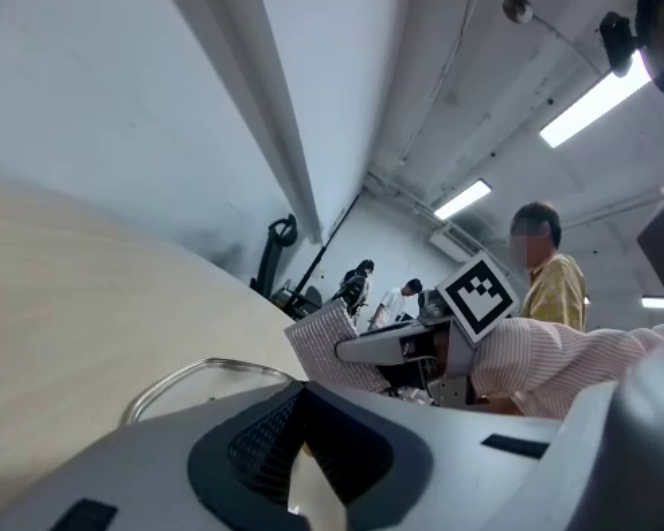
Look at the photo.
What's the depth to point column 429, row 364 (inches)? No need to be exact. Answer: Close to 7 in.
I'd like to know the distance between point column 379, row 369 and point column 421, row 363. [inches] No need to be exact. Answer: Looks like 2 in.
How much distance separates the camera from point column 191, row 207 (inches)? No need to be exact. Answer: Its depth is about 31 in.
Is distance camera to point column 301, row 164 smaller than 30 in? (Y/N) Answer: N.
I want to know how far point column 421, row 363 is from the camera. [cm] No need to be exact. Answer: Roughly 19 cm.
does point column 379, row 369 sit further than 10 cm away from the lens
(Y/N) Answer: Y.
